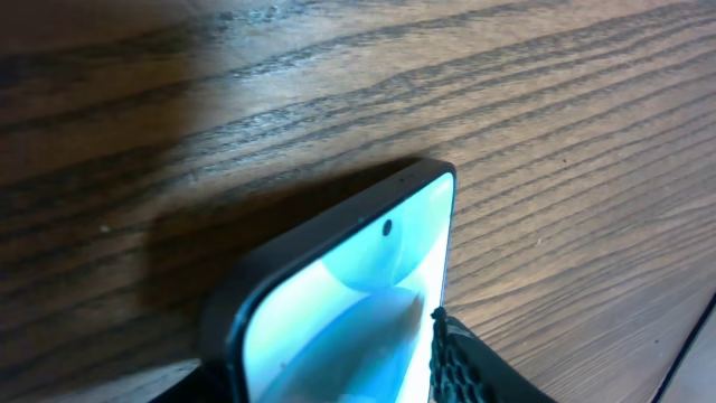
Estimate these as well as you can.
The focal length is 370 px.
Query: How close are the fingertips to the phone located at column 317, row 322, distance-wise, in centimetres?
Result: 3.2 cm
